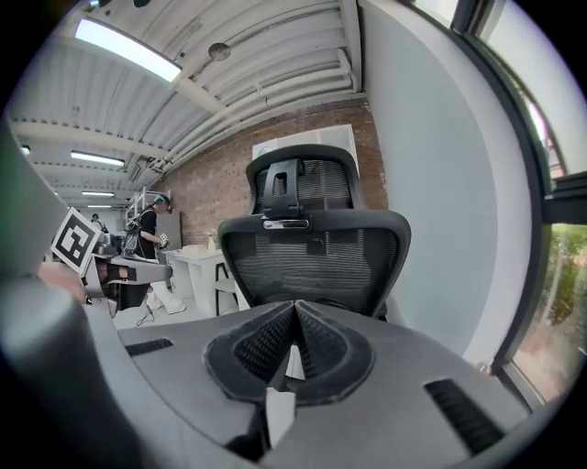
<question>For this image, is the camera closer to point column 347, row 252 or not, when compared with point column 194, row 295?</question>
<answer>yes</answer>
<question>Can you tell if point column 193, row 223 is closer to the camera than point column 370, row 190?</question>
<answer>no</answer>
<question>What's the front-to-back distance from point column 178, row 279 to point column 179, row 200, relative to the camera in cm? A rough figure will do.</question>
<answer>approximately 74cm</answer>
<question>Point column 348, row 162 closer than 50cm to the lens?</question>
<answer>yes</answer>
<question>Find the distance between point column 178, row 279 and point column 347, row 252. [cm] A rough figure will do.</question>
<answer>approximately 244cm</answer>
